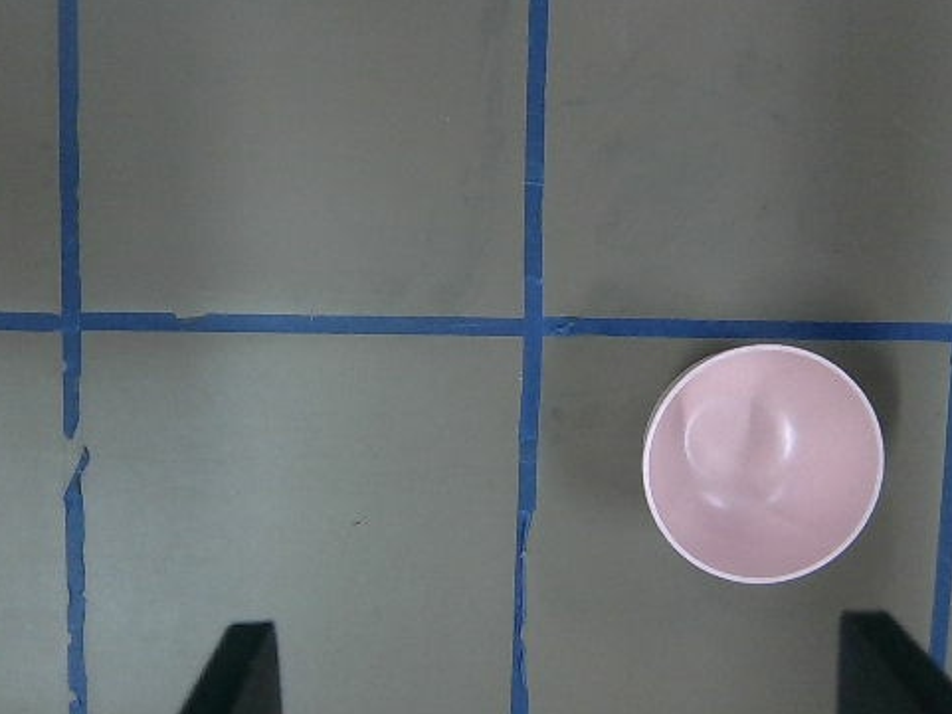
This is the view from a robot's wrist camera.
- the bowl near (764, 461) depth value: 50 centimeters.
- the bowl near (764, 461) grip opening: 12 centimeters.
